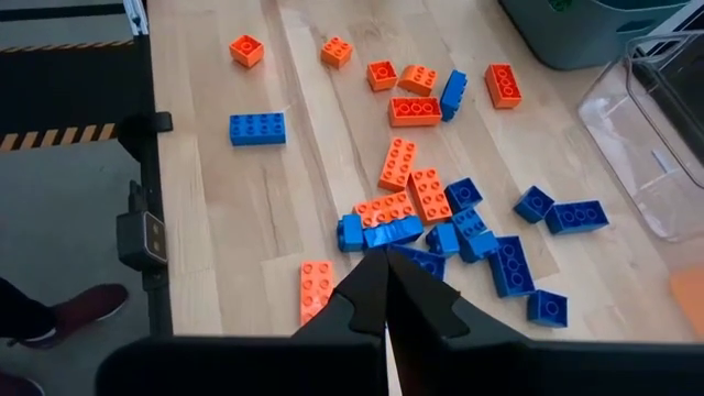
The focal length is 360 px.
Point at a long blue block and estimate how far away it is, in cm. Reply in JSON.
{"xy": [575, 218], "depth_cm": 42.1}
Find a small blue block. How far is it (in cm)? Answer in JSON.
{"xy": [546, 303], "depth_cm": 38.1}
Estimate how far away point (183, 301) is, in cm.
35.1
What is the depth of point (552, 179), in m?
0.47
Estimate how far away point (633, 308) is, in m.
0.41
